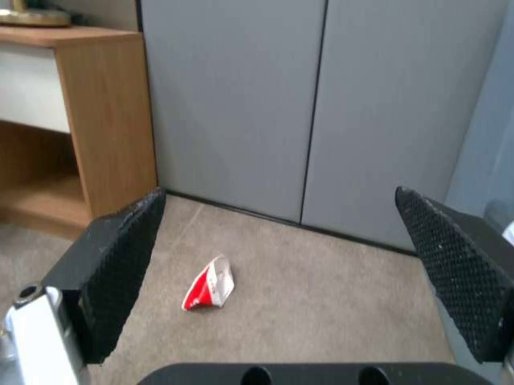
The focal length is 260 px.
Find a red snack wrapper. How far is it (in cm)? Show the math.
Pixel: (211, 287)
Edges: (196, 277), (226, 297)
Apparent span = √((226 − 196)² + (297 − 277)²) = 36 px
True span ≈ 8.9 cm
Depth = focal length × true span / apparent span = 260 × 8.9 / 36 = 64.3 cm
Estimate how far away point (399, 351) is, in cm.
59.3
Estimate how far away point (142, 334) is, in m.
0.588
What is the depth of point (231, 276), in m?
0.694
